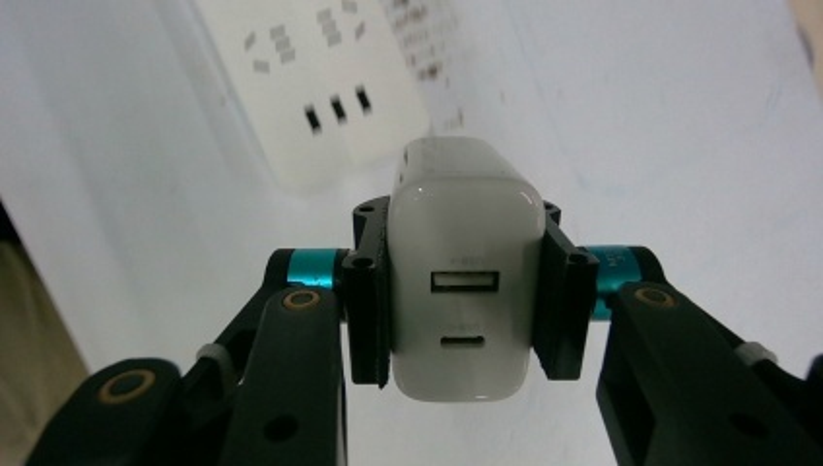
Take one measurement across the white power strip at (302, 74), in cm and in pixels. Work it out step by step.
True size ≈ 8.5 cm
Endpoints: (241, 102), (392, 36)
Size in pixels = √((392 - 241)² + (102 - 36)²) = 165 px
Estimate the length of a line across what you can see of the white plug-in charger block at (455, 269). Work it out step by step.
True size ≈ 3.2 cm
Endpoints: (391, 269), (538, 269)
Size in pixels = 538 - 391 = 147 px
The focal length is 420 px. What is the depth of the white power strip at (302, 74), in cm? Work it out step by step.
Distance = focal length × true size / size in pixels = 420 × 8.5 / 165 = 21.6 cm
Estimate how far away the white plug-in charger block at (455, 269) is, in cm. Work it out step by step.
Distance = focal length × true size / size in pixels = 420 × 3.2 / 147 = 9.1 cm
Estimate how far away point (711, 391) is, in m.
0.055
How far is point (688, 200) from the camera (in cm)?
28.0
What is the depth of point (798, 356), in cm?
29.1
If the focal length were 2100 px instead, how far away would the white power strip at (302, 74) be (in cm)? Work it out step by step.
Distance = focal length × true size / size in pixels = 2100 × 8.5 / 165 = 108.2 cm
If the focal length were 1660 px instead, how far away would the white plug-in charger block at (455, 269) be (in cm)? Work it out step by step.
Distance = focal length × true size / size in pixels = 1660 × 3.2 / 147 = 36.1 cm
